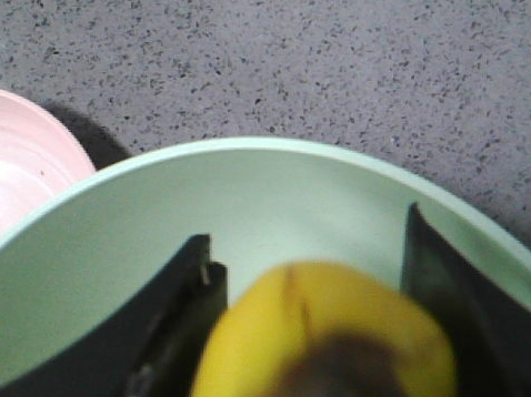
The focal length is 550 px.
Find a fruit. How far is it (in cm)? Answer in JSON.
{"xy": [326, 335], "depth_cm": 7.7}
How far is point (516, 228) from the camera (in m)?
0.221
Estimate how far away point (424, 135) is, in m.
0.240
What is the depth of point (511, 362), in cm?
6.7
